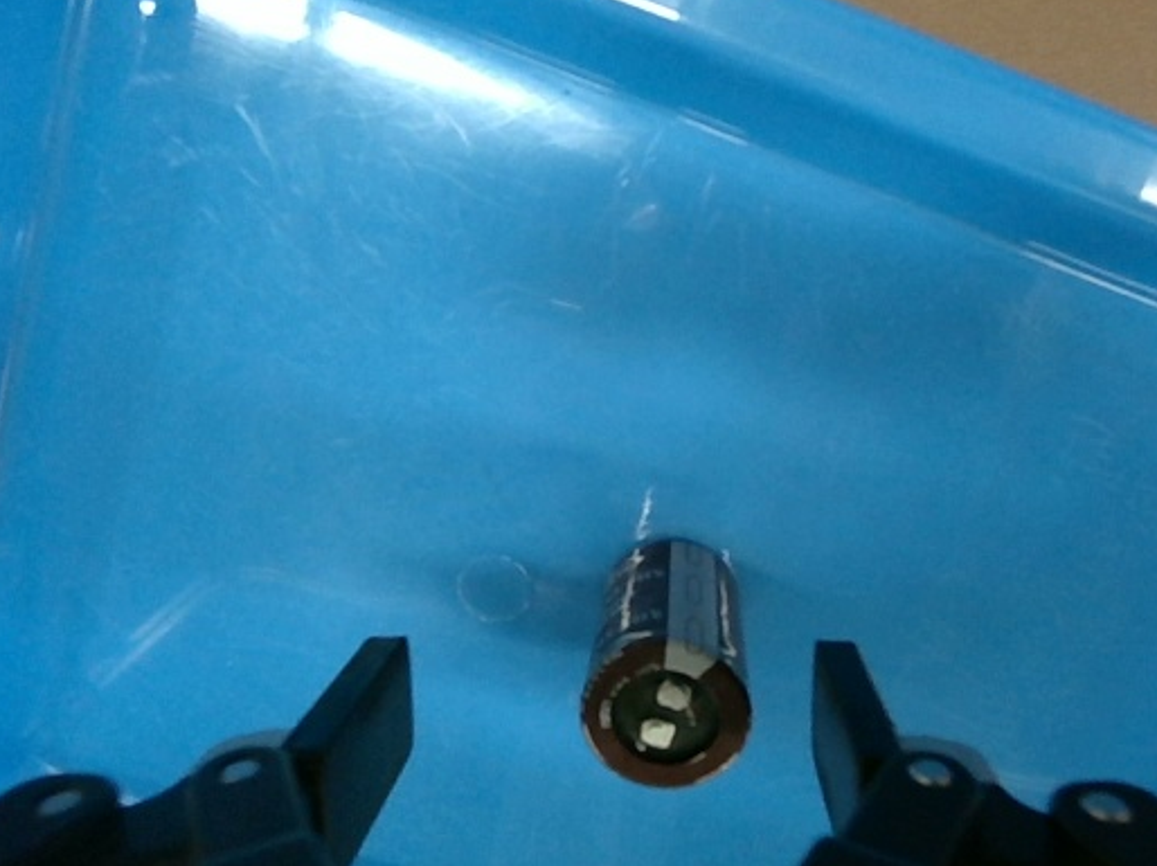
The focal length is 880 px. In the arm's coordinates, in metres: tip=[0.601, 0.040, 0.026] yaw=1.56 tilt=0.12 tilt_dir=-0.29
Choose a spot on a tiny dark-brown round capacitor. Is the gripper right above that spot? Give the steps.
Tiny dark-brown round capacitor: pixel (669, 660)
Where the gripper would land: (609, 705)
Gap right in the picture ≈ 0.012 m
Gap up in the picture ≈ 0.015 m
Picture right, in the arm's axes = (cos(yaw), sin(yaw)) = (cos(1.56), sin(1.56)) = (0.011, 1.000)
Picture up, in the arm's axes = (-sin(yaw), cos(yaw)) = (-1.000, 0.011)
Move = gap right × picture right + gap up × picture up = 0.012 × (0.011, 1.000) + 0.015 × (-1.000, 0.011) = (-0.015, 0.012) m
Target = tip + move = (0.601, 0.040) + (-0.015, 0.012) = (0.586, 0.052) m
Distance to move = √((-0.015)² + 0.012²) = 0.019 m
Lined up (within 0.02 m)? 0.019 < 0.02, so yes
